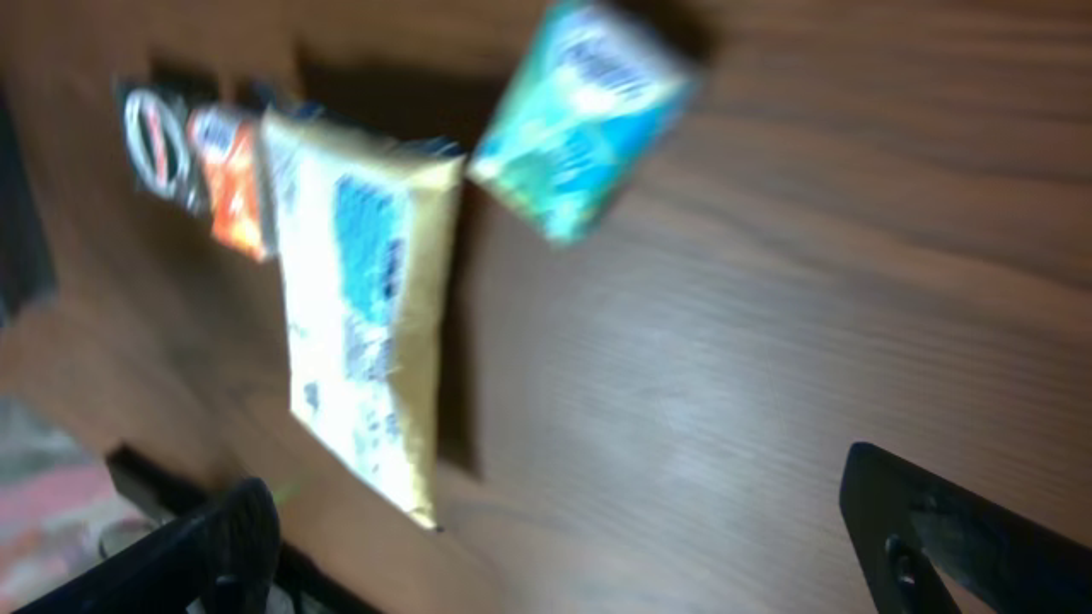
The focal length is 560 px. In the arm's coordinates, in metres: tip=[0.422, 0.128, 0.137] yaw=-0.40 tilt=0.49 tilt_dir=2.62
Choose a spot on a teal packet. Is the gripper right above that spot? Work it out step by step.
Teal packet: at (601, 91)
Where the gripper would land: (718, 273)
Offset right in the image ≈ -0.037 m
Offset up in the image ≈ 0.066 m
Image right, in the arm's axes = (cos(yaw), sin(yaw)) = (cos(-0.40), sin(-0.40)) = (0.921, -0.389)
Image up, in the arm's axes = (-sin(yaw), cos(yaw)) = (0.389, 0.921)
Move = offset right × image right + offset up × image up = -0.037 × (0.921, -0.389) + 0.066 × (0.389, 0.921) = (-0.008, 0.075) m
New position = tip + move = (0.422, 0.128) + (-0.008, 0.075) = (0.414, 0.203) m
Length of the move = √((-0.008)² + 0.075²) = 0.075 m
Lined up (within 0.02 m)? 0.075 ≥ 0.02, so no
